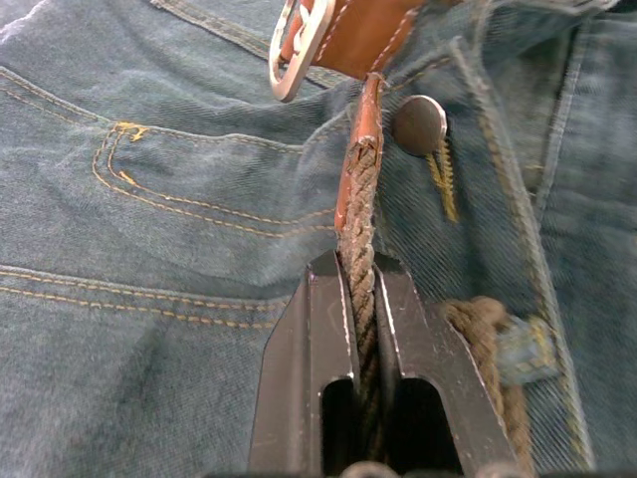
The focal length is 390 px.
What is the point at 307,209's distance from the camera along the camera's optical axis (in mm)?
138

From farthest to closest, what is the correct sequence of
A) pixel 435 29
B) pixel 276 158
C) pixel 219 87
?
pixel 219 87
pixel 276 158
pixel 435 29

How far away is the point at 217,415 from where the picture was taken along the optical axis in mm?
113

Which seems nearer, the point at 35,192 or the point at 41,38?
the point at 35,192

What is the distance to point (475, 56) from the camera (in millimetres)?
115

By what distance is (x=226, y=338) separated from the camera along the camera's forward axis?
0.124 metres

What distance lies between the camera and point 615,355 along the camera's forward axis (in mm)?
109

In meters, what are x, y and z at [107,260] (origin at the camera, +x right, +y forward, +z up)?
(-0.077, 0.143, -0.009)

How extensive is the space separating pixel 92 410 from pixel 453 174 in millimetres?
128

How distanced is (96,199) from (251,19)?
0.135 meters

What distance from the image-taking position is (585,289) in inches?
4.64

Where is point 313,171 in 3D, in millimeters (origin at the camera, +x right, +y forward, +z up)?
(-2, 143, 24)

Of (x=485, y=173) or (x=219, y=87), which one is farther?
(x=219, y=87)

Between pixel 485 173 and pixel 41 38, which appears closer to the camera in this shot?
pixel 485 173

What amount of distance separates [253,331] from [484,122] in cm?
9.4

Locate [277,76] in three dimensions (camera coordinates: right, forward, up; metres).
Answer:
(-0.013, 0.126, 0.051)

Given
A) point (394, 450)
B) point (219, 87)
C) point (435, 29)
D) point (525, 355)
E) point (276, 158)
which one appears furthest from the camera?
point (219, 87)

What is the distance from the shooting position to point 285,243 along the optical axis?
0.445ft

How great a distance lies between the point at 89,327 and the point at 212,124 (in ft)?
0.313

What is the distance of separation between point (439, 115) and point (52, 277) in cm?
14.4

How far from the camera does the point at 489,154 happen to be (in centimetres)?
11.3

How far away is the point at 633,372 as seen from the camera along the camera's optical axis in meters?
0.107

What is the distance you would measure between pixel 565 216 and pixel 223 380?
0.398 ft
